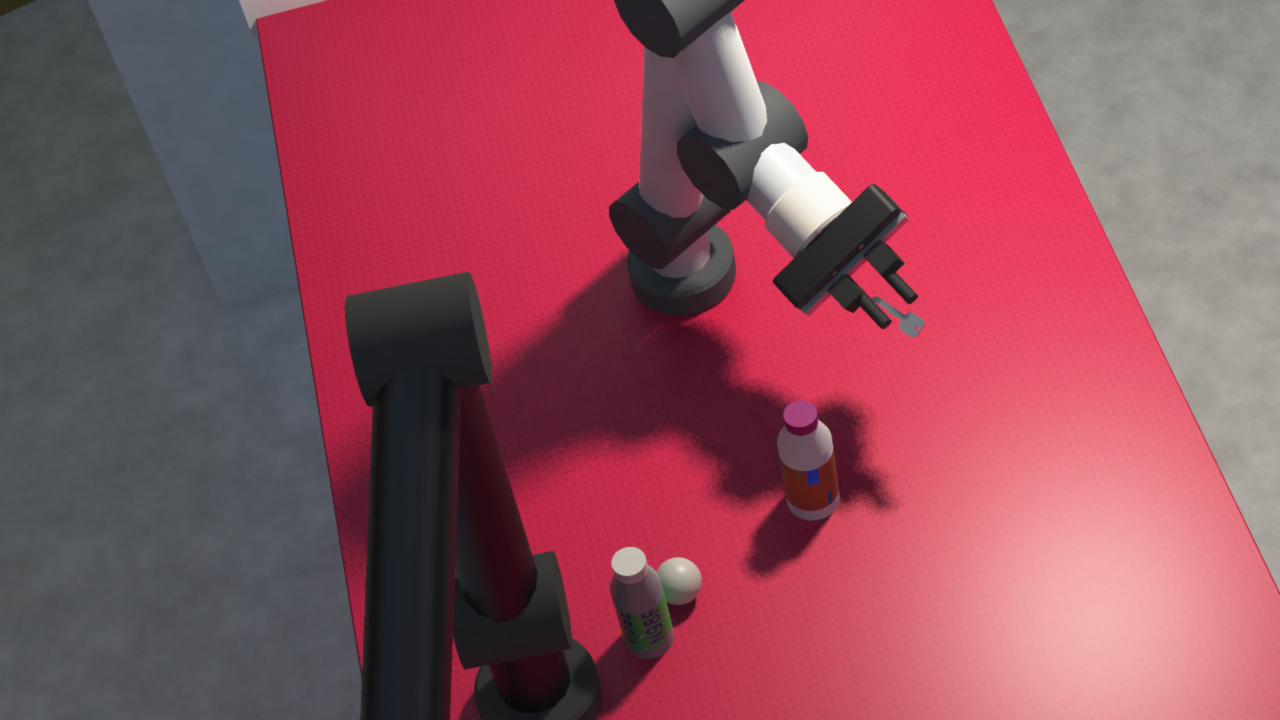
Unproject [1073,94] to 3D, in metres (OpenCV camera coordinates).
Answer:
(0.659, -0.404, 3.522)

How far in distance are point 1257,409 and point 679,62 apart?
4.531ft

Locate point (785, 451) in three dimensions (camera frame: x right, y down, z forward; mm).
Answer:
(131, 82, 2082)

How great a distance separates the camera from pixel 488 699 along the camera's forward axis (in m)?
2.03

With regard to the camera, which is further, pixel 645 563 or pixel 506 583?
pixel 645 563

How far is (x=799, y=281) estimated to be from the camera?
2069 millimetres

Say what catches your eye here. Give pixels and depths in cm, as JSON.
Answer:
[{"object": "ball", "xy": [679, 580], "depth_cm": 207.8}, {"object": "key", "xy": [906, 320], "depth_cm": 206.5}]

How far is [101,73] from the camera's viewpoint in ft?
12.76

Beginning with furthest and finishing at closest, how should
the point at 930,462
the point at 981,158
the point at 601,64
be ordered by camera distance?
the point at 601,64 > the point at 981,158 > the point at 930,462

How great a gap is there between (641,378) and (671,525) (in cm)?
18.3

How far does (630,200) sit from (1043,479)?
476 mm

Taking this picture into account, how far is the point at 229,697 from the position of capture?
10.024ft

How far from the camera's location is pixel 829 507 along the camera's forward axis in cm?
213.9

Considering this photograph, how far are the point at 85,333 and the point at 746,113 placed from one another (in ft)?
5.70

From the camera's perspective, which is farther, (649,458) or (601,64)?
(601,64)

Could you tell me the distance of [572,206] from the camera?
2.45 m

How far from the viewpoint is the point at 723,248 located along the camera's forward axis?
2330 millimetres

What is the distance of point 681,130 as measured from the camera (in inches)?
83.22
